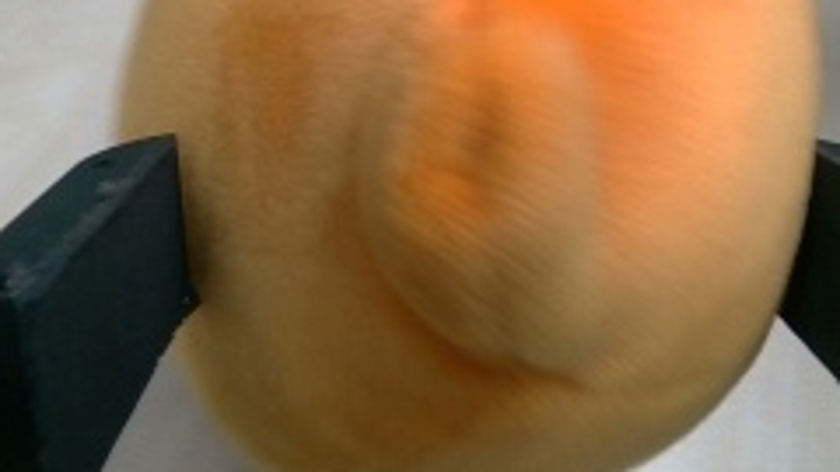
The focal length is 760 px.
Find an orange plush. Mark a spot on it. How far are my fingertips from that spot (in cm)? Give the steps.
Where the fingertips would meet: at (477, 176), depth ≈ 11.4 cm
Orange plush: at (477, 64), depth ≈ 7.0 cm
Forward = object depth − fingertip depth = 7.0 − 11.4 = -4.4 cm
Right of the fingertips ≈ -0.4 cm
Down from the fingertips ≈ -1.3 cm
Total distance = √(forward² + right² + down²) = √((-4.4)² + (-0.4)² + (-1.3)²) = 4.6 cm
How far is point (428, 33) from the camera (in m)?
0.073
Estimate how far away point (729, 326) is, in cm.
8.0
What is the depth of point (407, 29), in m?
0.074
